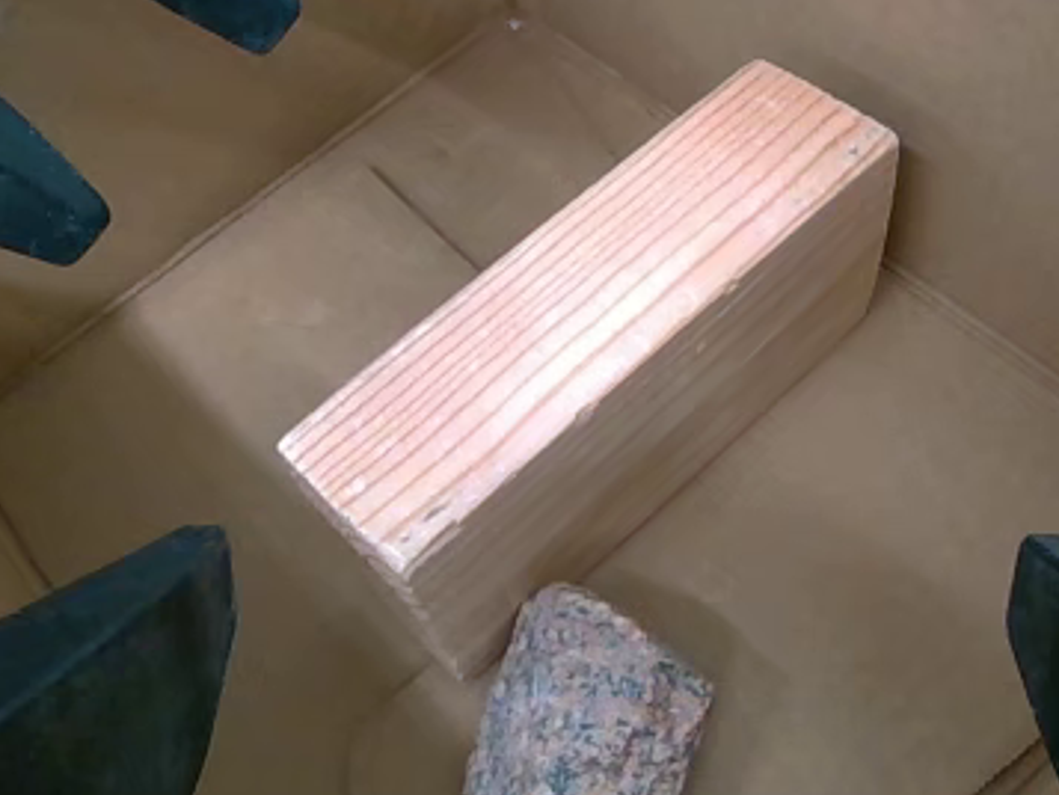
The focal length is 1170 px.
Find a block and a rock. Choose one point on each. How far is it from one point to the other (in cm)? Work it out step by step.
Block: at (568, 393), depth ≈ 19.9 cm
Rock: at (594, 713), depth ≈ 20.2 cm
Gap across the image ≈ 5.6 cm
Depth gap = 20.2 - 19.9 = 0.3 cm
Distance = sqrt(gap across the image^2 + depth gap^2) = sqrt(5.6^2 + 0.3^2) = 5.6 cm
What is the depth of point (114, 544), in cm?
27.0
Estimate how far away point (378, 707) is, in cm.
24.0
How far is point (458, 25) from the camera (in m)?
0.33
